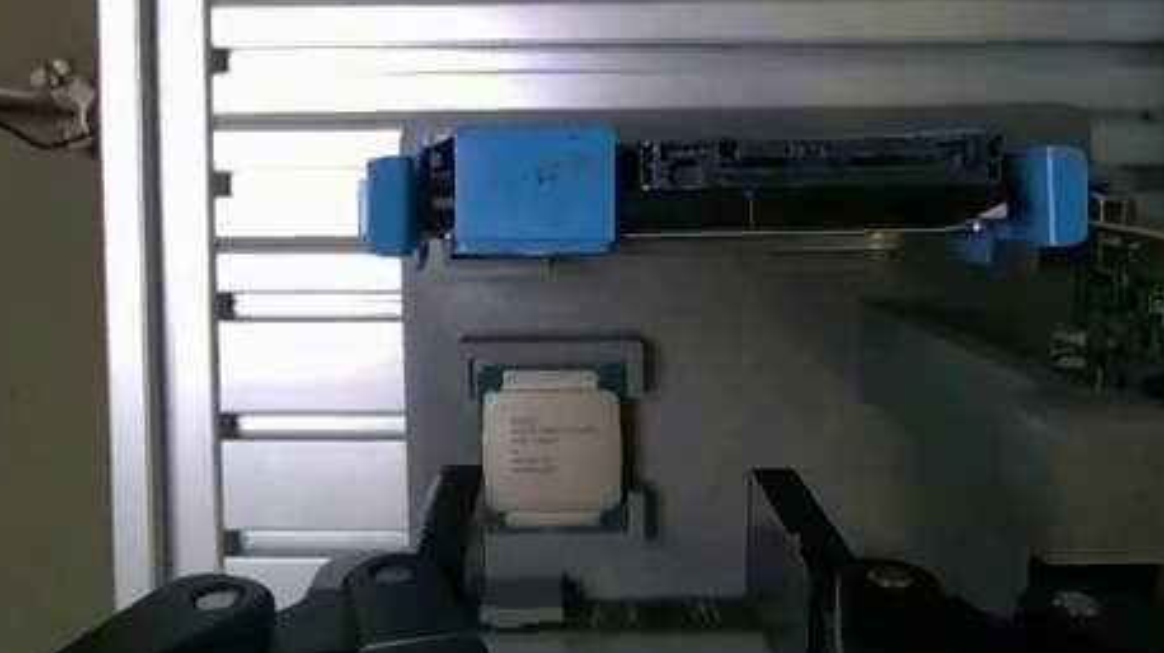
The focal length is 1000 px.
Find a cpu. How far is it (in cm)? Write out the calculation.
Location: (550, 448)
Edges: (552, 369), (552, 527)
Size in the image = 527 - 369 = 158 px
Real size ≈ 4.8 cm
Distance = focal length · real size / size in the image = 1000 · 4.8 / 158 = 30.4 cm
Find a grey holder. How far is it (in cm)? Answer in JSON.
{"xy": [743, 351], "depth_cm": 31.3}
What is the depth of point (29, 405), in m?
1.16
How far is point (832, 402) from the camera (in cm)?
31.3
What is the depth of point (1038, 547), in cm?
18.2
